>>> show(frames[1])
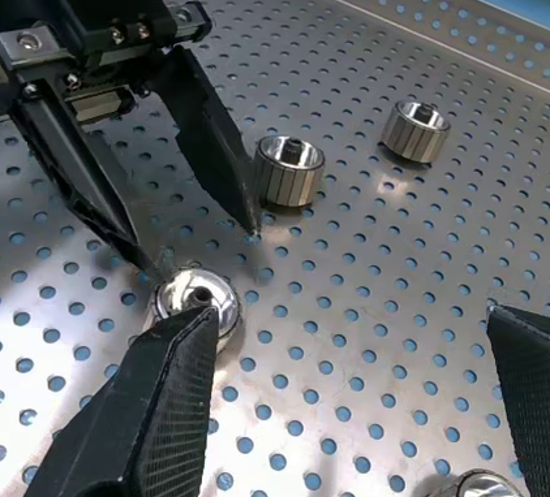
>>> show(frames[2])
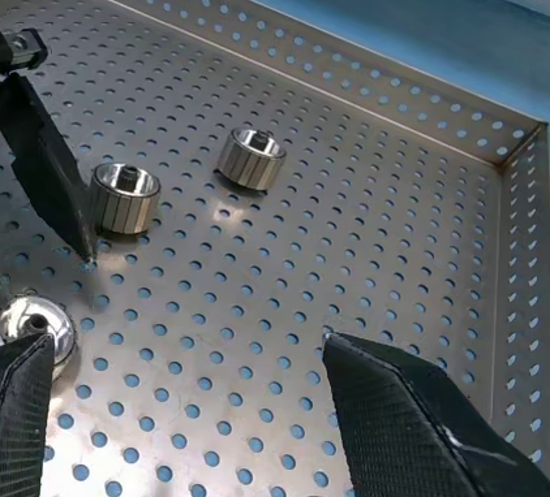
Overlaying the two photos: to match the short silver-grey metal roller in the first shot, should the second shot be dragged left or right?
Right
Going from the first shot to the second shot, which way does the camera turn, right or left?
Right
